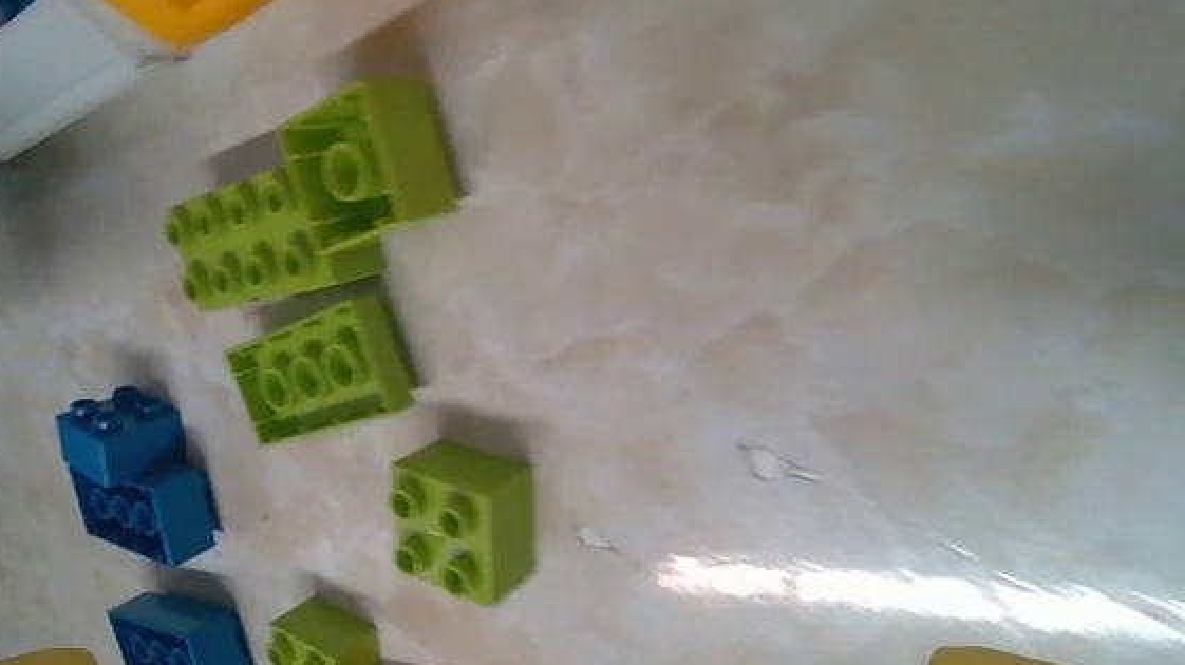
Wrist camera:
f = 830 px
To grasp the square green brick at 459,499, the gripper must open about 3.5 centimetres.
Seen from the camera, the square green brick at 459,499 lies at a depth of 19.9 centimetres.
